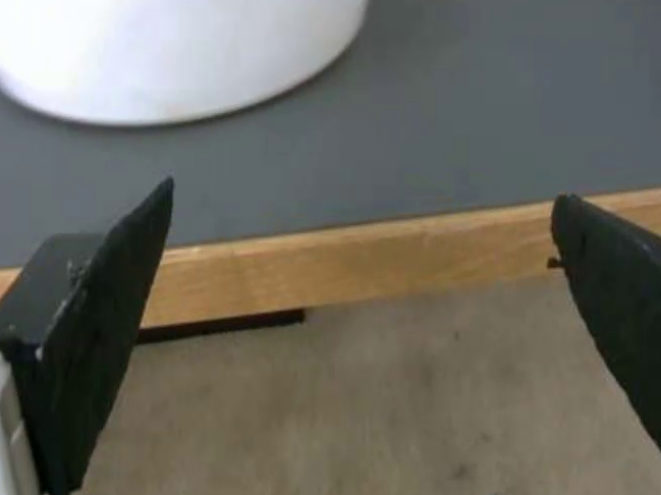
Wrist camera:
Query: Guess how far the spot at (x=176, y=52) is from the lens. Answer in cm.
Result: 17.5 centimetres
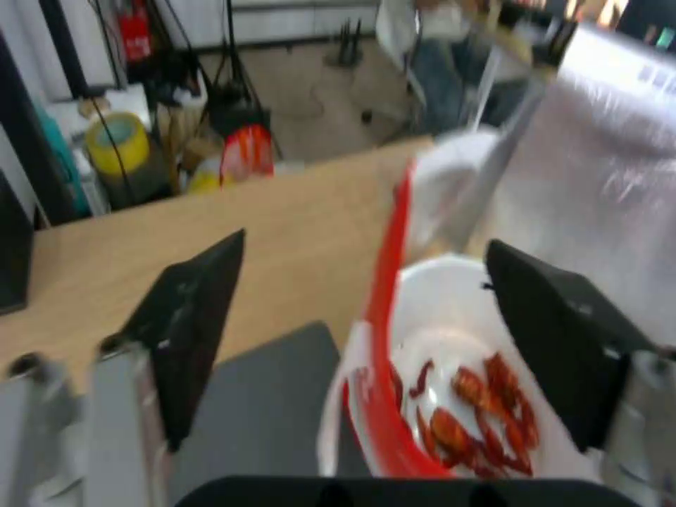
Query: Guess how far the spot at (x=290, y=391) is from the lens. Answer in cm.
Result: 44.4 centimetres
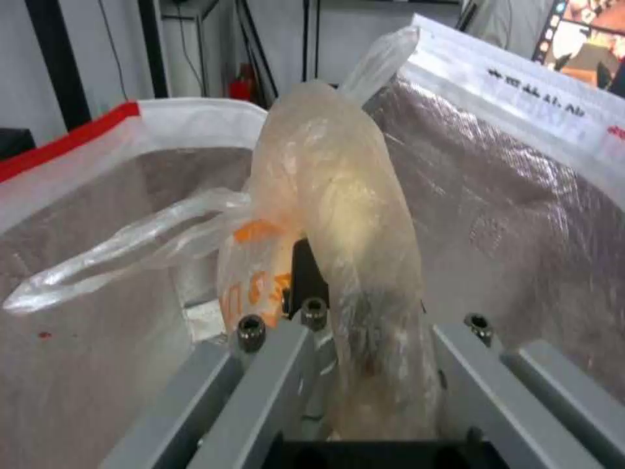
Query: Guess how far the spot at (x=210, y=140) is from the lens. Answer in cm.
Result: 24.9 centimetres
